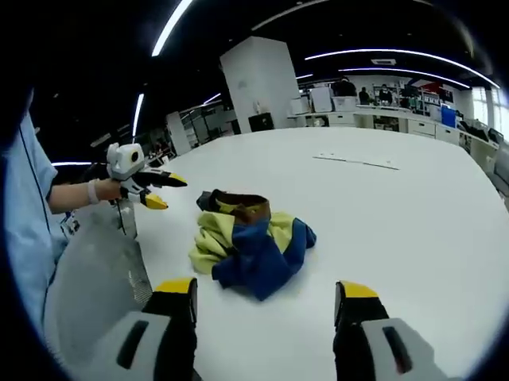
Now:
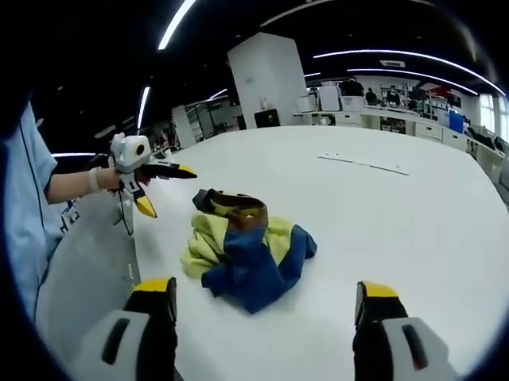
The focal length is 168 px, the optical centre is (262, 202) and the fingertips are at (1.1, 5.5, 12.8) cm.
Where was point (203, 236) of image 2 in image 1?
[210, 233]
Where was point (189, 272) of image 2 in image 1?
[198, 268]
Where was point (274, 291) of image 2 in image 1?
[281, 277]
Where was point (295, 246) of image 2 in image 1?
[296, 237]
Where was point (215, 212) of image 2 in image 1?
[221, 210]
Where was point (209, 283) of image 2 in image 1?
[219, 275]
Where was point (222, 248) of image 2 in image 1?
[230, 241]
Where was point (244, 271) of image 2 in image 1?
[251, 259]
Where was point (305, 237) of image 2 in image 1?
[305, 229]
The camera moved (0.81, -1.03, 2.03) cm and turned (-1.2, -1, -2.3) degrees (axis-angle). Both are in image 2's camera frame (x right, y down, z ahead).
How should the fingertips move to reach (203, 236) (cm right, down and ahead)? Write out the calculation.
Same point in image 1: (210, 233)
Lens distortion: small
Corrected for the turn = (210, 233) rotated by (1.2, 1, 2.3) degrees = (212, 227)
Disparity in x = 212 - 203 = 9 px, too small to triangulate
Depth ~ 23.5 cm
Right of the camera ~ -8.8 cm
Down from the camera ~ 4.9 cm
Offset = (right, down, depth) - fingertips = (-8.8, 4.9, 23.5) - (1.1, 5.5, 12.8) = (-9.9, -0.6, 10.7) cm
Between the fingers? no
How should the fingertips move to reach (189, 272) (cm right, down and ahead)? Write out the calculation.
Same point in image 1: (198, 268)
Lens distortion: too large to triangulate
Depth ~ 21.2 cm
Right of the camera ~ -10.6 cm
Down from the camera ~ 10.1 cm
Offset = (right, down, depth) - fingertips = (-10.6, 10.1, 21.2) - (1.1, 5.5, 12.8) = (-11.7, 4.6, 8.4) cm
Between the fingers? no
